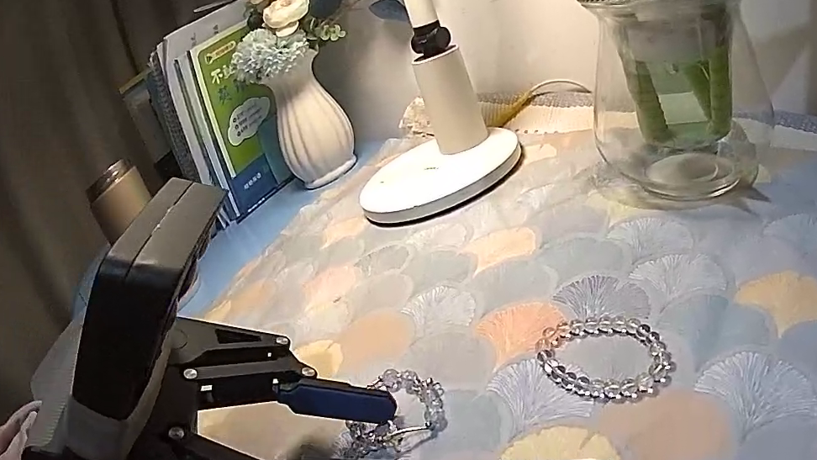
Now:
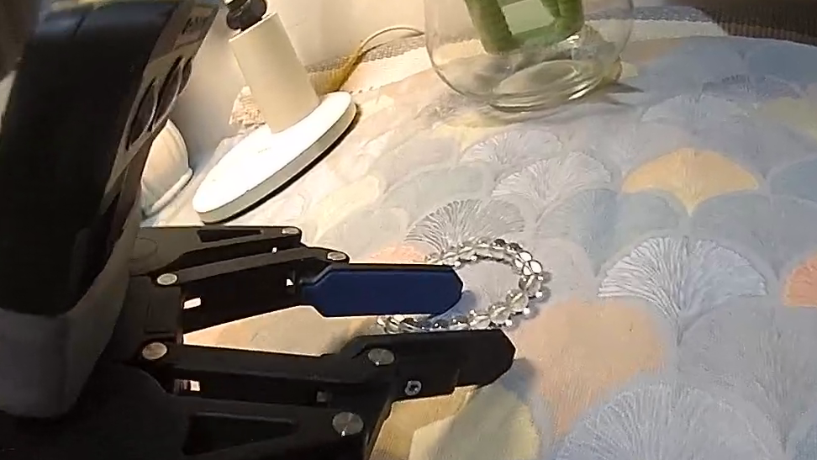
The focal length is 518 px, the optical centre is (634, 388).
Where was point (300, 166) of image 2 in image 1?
[465, 196]
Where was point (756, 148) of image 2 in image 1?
out of view
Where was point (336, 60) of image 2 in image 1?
[507, 97]
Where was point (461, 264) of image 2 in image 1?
[598, 334]
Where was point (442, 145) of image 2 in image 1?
[594, 215]
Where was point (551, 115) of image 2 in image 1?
[690, 209]
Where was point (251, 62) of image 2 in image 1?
[428, 82]
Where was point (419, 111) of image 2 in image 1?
[578, 172]
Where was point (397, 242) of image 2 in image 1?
[545, 300]
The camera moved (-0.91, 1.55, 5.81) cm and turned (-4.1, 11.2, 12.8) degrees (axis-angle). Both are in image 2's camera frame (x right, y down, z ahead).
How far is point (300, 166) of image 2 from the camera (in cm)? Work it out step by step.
Match in image 1: (465, 196)
Lens distortion: too large to triangulate
Depth by eye ~ 28.4 cm
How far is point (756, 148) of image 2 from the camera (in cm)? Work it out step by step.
Match in image 1: out of view, so can't triangulate
Depth by eye ~ 22.8 cm
